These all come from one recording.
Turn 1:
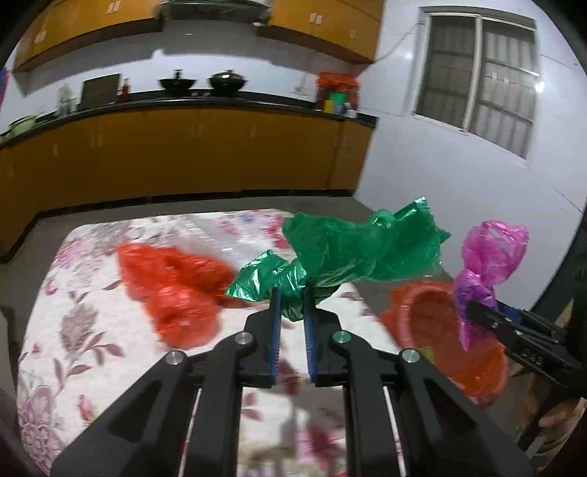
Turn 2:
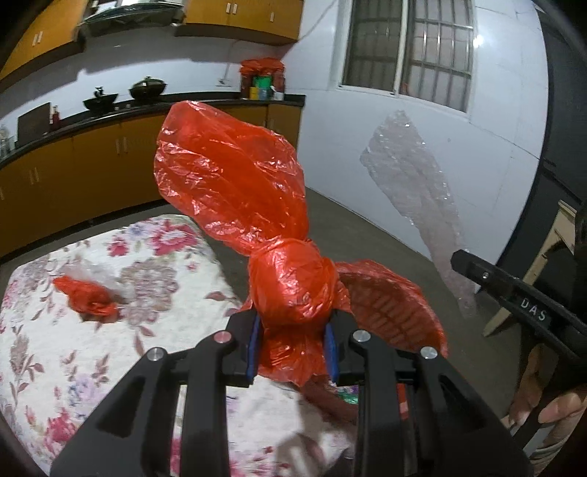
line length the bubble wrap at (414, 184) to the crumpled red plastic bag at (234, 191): 13 centimeters
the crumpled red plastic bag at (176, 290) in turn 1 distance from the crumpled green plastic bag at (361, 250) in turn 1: 23 centimeters
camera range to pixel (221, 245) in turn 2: 125 centimeters
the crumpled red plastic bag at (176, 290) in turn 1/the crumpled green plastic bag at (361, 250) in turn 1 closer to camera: the crumpled green plastic bag
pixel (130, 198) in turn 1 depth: 133 centimeters
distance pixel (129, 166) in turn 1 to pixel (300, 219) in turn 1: 167 centimeters
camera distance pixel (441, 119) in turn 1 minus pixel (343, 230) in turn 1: 130 centimeters
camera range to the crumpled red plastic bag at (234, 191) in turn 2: 10 centimeters
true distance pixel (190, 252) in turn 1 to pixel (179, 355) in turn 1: 26 centimeters
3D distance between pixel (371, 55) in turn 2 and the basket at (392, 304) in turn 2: 197 centimeters
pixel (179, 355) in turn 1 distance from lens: 6 centimeters
